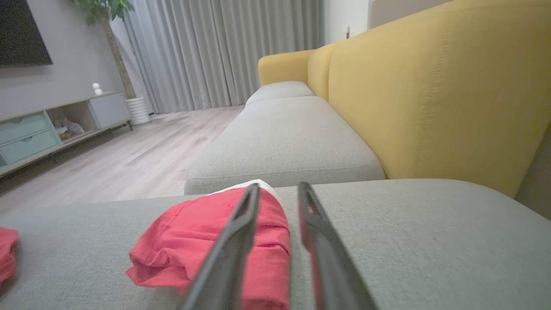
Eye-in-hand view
1. I want to know how far the spot at (146, 100) is from the camera. (in cm)
The depth is 348.5 centimeters.
2. I want to know how far the spot at (474, 75) is from the camera. (in cm)
The depth is 38.3 centimeters.
3. I want to know how far the spot at (350, 243) is from the camera. (in cm)
The depth is 25.9 centimeters.
4. I want to know how far the spot at (249, 56) is from the camera. (in cm)
The depth is 321.3 centimeters.
5. I want to know how far the spot at (175, 25) is from the camera. (in cm)
The depth is 304.9 centimeters.
6. I want to know how far the spot at (403, 271) is from the camera. (in cm)
The depth is 22.0 centimeters.
